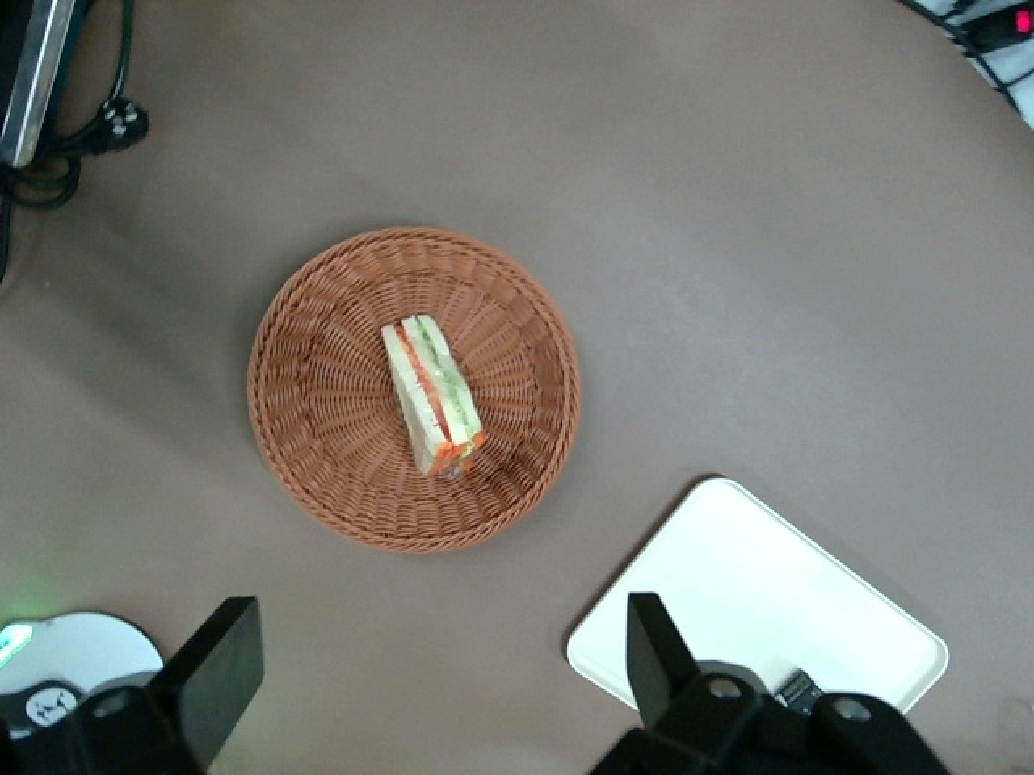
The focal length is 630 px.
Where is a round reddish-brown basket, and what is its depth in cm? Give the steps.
Position in the image: (323, 406)
Opposite edges: (247, 389), (579, 389)
Size in pixels = 579 - 247 = 332 px
Physical size ≈ 29.2 cm
Distance = focal length × physical size / size in pixels = 630 × 29.2 / 332 = 55.4 cm
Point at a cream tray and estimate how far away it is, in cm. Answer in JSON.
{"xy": [752, 590], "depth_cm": 67.1}
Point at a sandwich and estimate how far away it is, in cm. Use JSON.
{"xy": [430, 396], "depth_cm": 50.7}
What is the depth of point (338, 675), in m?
0.666
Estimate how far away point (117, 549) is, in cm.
62.4
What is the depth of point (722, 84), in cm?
57.1
